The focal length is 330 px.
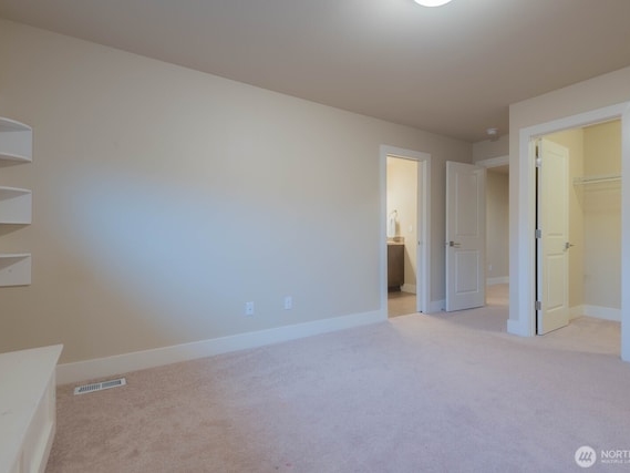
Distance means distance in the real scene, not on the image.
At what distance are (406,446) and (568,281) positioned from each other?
347 centimetres

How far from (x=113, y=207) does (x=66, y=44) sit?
3.82 feet

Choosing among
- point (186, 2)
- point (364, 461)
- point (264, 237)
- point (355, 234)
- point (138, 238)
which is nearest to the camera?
point (364, 461)

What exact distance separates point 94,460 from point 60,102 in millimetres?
2261

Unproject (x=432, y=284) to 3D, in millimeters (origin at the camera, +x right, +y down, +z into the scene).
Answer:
(1593, 645, 4483)

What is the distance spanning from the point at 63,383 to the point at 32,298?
2.07 ft

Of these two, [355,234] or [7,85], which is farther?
[355,234]

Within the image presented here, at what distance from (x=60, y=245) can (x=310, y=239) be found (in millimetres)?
2051

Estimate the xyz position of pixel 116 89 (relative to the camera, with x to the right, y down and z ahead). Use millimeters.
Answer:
(-1489, -1108, 2557)

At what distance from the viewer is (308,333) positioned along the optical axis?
3415 millimetres

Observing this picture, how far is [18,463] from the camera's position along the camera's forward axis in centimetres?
103

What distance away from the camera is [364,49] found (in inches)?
97.5

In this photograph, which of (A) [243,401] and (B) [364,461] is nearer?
(B) [364,461]

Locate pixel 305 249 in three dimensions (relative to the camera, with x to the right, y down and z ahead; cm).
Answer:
(-10, 14, 344)

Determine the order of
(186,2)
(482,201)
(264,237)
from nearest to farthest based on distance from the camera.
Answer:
(186,2)
(264,237)
(482,201)

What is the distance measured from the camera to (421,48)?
96.4 inches

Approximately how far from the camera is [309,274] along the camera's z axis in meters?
3.47

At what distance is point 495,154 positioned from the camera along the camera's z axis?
4704 millimetres

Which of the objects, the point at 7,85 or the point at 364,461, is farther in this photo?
the point at 7,85

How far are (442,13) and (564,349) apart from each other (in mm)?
2953

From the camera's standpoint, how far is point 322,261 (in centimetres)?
356

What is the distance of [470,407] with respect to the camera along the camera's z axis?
6.45ft

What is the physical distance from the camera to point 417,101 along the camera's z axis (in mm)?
3429
